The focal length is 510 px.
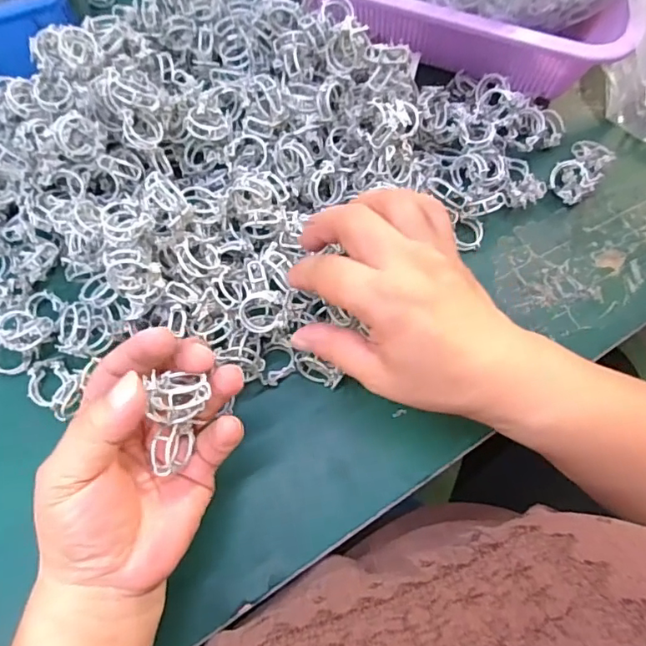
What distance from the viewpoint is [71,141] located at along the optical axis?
0.332m

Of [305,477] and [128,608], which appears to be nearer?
[128,608]

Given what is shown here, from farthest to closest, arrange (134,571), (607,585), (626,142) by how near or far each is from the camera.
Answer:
(626,142) → (134,571) → (607,585)

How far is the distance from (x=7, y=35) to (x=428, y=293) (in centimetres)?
37.2

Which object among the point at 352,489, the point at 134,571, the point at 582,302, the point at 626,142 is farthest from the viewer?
the point at 626,142

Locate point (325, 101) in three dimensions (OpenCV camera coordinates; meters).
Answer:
(0.002, -0.144, 0.330)

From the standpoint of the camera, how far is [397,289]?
23.0 cm

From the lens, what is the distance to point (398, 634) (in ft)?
0.620

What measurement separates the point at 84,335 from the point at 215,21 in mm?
252

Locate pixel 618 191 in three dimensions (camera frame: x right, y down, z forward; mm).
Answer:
(220, -98, 378)

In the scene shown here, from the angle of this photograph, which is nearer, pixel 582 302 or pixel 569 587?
pixel 569 587

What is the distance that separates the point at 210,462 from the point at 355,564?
9.8 centimetres

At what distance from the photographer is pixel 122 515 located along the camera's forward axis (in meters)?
0.221

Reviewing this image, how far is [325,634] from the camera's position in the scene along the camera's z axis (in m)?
0.200

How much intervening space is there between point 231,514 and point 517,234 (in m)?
0.273

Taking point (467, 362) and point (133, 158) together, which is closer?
point (467, 362)

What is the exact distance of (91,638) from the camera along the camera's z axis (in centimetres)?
21.9

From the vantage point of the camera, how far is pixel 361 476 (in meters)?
0.318

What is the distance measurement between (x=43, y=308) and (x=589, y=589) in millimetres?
350

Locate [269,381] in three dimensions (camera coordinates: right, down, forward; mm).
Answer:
(-34, 37, 325)

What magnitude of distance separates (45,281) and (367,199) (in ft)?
0.788

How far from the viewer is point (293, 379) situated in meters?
0.331

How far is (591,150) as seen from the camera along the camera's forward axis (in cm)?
36.5
